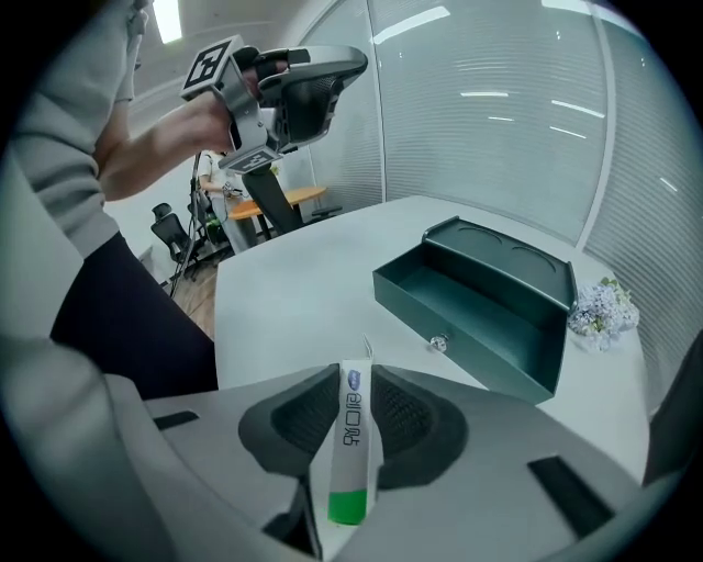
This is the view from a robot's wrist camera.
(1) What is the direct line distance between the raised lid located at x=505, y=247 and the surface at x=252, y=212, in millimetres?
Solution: approx. 1602 millimetres
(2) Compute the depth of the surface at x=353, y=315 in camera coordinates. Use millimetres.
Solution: approx. 254 millimetres
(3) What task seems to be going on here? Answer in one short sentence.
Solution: Someone seems to be using hand-held grippers to put a white and green item into the open dark green box.
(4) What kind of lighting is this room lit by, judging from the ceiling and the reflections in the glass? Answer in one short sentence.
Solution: It is lit by bright white ceiling lights, which also reflect in the glass.
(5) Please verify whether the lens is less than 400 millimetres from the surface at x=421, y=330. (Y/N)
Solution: Y
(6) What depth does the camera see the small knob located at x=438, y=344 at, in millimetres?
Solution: approx. 166 millimetres
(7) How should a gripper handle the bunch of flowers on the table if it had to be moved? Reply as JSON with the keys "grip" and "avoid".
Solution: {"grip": "hold gently by the stems or base", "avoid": "squeezing the petals"}
